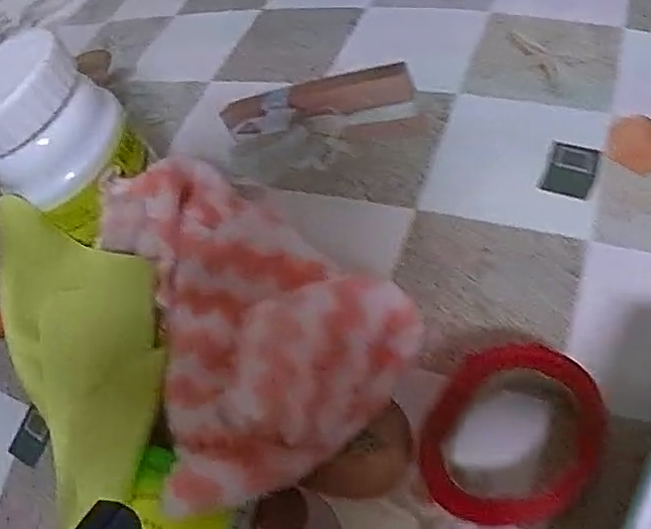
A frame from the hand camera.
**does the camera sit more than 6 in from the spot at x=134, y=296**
yes

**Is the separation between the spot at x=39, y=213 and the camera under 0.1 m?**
no

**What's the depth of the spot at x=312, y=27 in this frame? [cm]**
It's roughly 31.7 cm from the lens.

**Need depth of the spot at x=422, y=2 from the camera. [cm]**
Depth: 30.2 cm.

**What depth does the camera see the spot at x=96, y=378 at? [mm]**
Roughly 204 mm from the viewpoint.

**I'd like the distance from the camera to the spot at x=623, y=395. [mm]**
It's roughly 174 mm from the lens.

